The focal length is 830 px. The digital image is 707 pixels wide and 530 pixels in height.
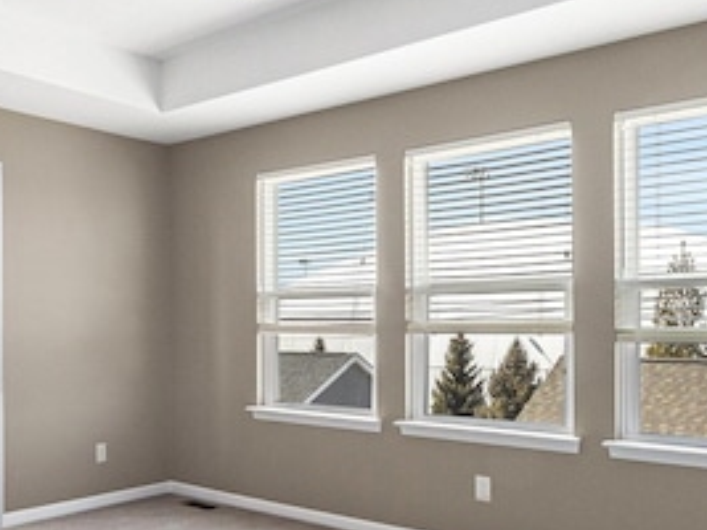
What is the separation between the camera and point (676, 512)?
3.78 metres

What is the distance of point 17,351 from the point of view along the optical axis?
4.81 m

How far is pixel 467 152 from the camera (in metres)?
4.62

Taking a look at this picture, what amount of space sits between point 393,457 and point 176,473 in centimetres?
184

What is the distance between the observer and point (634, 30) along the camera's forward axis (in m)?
3.98

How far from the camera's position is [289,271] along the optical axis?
5.33 meters

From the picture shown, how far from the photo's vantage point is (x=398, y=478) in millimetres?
4635

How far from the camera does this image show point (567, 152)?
14.1 ft

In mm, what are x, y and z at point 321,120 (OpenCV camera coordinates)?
(-216, -853, 5154)

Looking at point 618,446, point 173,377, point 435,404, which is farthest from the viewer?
point 173,377

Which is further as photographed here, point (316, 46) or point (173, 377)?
point (173, 377)

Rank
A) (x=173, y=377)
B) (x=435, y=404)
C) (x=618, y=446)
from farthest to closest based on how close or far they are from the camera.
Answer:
(x=173, y=377)
(x=435, y=404)
(x=618, y=446)

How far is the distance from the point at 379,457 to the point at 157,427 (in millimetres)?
1797

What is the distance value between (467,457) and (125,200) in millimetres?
2840

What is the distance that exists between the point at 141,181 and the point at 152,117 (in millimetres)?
707

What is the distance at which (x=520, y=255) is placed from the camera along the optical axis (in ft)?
14.4

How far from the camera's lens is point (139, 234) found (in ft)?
18.5

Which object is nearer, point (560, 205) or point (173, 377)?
point (560, 205)

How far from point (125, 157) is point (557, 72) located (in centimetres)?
283

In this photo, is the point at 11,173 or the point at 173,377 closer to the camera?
the point at 11,173

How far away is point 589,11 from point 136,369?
352cm

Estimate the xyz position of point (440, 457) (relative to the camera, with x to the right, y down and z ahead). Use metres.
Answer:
(0.46, 1.04, 4.49)

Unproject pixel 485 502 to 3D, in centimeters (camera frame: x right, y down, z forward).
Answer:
(67, 123, 431)
